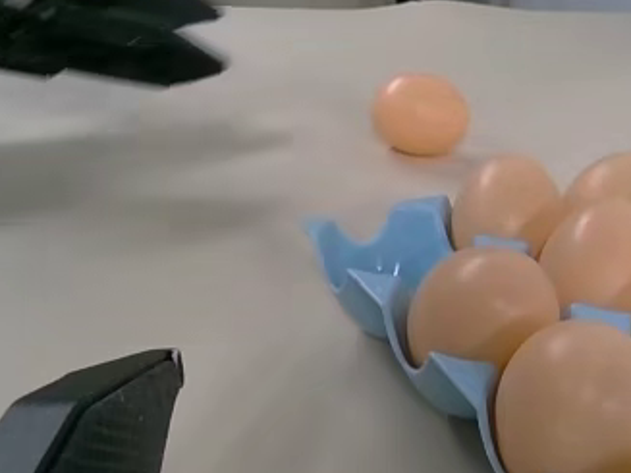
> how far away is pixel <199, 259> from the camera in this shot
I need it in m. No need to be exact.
0.30m
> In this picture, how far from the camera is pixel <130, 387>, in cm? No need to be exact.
9cm
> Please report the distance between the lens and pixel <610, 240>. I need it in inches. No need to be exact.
9in
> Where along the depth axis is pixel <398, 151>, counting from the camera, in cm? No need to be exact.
41cm
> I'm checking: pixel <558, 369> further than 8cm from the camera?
Yes
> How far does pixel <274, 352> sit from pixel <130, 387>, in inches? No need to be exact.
6in
